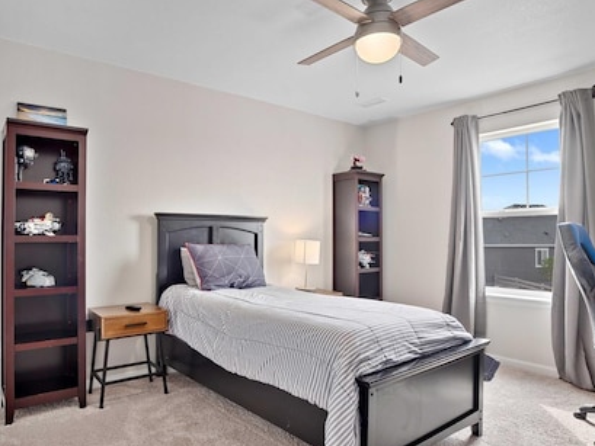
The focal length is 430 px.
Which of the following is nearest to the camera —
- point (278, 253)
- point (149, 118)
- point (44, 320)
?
point (44, 320)

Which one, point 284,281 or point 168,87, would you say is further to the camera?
point 284,281

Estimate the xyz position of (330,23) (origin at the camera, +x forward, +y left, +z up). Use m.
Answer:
(2.90, -0.21, 1.31)

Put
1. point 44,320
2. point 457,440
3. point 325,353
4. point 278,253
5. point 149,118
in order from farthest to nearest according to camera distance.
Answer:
1. point 278,253
2. point 149,118
3. point 44,320
4. point 457,440
5. point 325,353

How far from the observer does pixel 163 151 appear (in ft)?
12.3

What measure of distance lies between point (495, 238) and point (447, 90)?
1.55 m

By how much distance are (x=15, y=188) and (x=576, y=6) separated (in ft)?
12.0

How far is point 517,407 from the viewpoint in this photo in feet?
10.2

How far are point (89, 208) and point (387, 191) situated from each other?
335cm

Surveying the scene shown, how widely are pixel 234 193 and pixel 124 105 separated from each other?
1298 mm

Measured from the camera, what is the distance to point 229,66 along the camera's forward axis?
11.7 feet

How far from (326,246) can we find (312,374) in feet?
9.97

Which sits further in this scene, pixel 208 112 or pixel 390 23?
pixel 208 112

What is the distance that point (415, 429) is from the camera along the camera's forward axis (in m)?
2.19

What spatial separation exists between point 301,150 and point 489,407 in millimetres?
3065

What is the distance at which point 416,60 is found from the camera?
279cm

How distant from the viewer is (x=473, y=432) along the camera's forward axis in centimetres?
261

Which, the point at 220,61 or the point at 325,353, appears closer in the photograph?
the point at 325,353

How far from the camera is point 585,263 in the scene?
2.70 m

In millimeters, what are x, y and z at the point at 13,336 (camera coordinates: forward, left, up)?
(2625, 1842, -735)

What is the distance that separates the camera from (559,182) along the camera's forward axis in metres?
3.96

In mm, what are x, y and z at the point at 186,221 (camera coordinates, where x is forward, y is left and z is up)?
(3784, 1000, 11)

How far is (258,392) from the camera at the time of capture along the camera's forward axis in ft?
8.13
